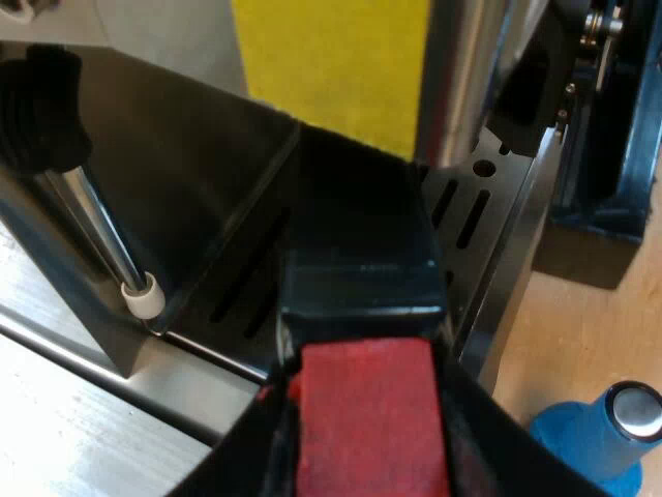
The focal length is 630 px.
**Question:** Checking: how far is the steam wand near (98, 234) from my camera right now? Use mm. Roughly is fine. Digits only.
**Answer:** 194

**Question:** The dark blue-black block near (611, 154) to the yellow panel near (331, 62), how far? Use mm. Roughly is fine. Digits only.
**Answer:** 84

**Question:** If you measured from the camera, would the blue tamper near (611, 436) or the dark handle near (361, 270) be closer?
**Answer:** dark handle

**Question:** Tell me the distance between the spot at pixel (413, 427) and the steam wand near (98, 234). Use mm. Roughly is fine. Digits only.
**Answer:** 140

